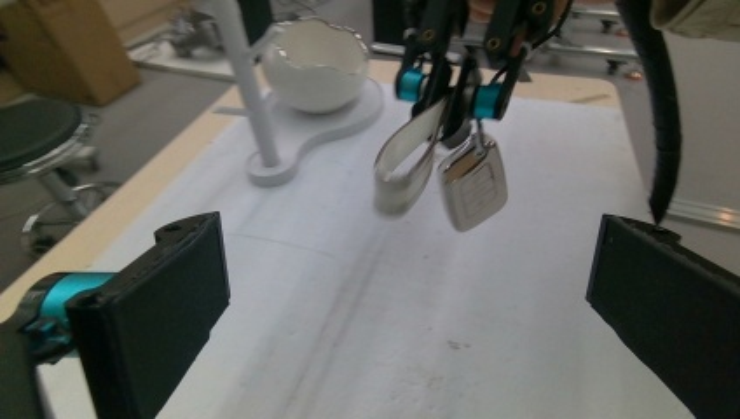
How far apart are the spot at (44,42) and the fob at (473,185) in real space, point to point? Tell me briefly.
Roughly 220.8 cm.
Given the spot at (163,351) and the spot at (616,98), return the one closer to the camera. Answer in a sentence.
The spot at (163,351) is nearer.
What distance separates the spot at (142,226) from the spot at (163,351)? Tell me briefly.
About 38.5 cm.
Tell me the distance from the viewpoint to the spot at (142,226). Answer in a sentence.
The spot at (142,226) sits about 39.1 cm away.
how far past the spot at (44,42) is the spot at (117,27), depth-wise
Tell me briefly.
by 69.4 cm
